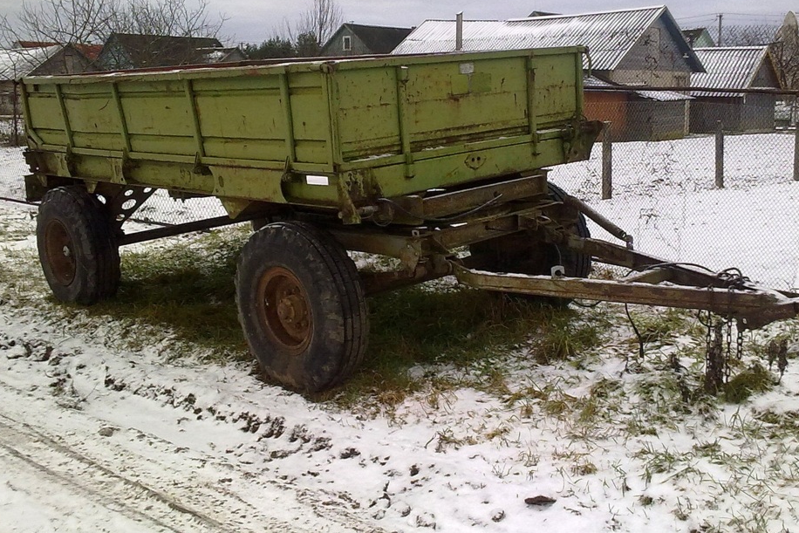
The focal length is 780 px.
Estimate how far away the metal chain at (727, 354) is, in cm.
425.0
